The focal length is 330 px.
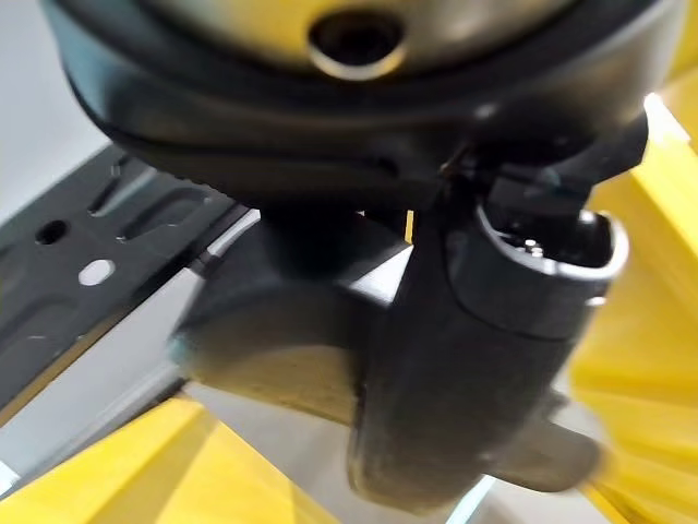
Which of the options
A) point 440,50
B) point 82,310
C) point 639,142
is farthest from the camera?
point 82,310

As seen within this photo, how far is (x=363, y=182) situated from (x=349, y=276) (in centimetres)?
2.7

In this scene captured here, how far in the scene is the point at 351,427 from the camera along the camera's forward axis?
0.325 ft

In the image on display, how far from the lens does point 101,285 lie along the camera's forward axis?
0.154 m

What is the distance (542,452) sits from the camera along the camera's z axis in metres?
0.109

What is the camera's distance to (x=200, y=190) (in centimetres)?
17.3

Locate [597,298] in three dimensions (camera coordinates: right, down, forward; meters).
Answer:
(0.043, 0.004, 0.061)

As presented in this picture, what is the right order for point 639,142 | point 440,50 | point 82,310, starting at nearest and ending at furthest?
point 440,50
point 639,142
point 82,310

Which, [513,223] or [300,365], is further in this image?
[300,365]

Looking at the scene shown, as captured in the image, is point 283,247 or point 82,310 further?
point 82,310

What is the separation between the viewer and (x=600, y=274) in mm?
59

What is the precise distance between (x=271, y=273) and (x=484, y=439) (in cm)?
6.2

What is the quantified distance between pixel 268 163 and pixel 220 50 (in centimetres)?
1.7

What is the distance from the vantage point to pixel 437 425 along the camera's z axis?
0.077 m

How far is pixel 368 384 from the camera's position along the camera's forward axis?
3.37 inches

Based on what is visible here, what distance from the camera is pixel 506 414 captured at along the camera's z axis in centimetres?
7.1

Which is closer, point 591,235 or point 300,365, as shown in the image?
point 591,235

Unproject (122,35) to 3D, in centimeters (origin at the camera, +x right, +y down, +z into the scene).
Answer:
(-3.3, -3.3, 4.4)

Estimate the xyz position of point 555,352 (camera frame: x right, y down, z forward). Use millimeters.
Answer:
(37, 14, 64)

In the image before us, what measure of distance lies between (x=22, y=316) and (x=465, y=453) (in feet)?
0.609

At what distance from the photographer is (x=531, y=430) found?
0.103 meters

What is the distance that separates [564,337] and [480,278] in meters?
0.020

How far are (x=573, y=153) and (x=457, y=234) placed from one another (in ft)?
0.073
